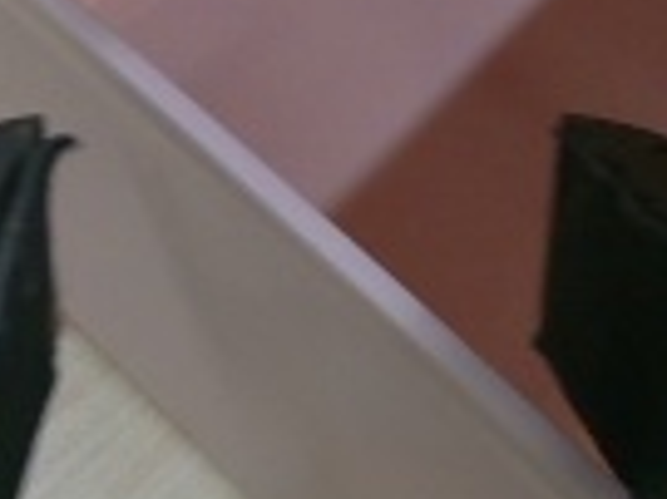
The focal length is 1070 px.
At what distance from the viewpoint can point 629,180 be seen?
0.089 meters

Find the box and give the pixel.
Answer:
(209, 269)

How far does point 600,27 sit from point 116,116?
0.191m

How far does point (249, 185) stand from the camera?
0.284ft

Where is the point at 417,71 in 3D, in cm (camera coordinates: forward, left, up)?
(24.9, -1.9, 4.1)

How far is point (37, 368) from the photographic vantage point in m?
0.089

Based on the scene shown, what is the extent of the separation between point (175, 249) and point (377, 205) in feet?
0.383

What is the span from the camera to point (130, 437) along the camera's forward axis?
0.207 metres

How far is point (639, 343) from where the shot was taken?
0.087 meters

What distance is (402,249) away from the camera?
0.230 metres

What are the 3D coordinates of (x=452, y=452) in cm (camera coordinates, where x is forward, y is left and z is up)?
(9.6, -1.0, -1.7)

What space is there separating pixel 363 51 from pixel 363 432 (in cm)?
14.8

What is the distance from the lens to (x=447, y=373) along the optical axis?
0.279 feet

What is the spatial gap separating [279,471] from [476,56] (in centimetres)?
11.9

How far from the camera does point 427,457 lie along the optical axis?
101mm
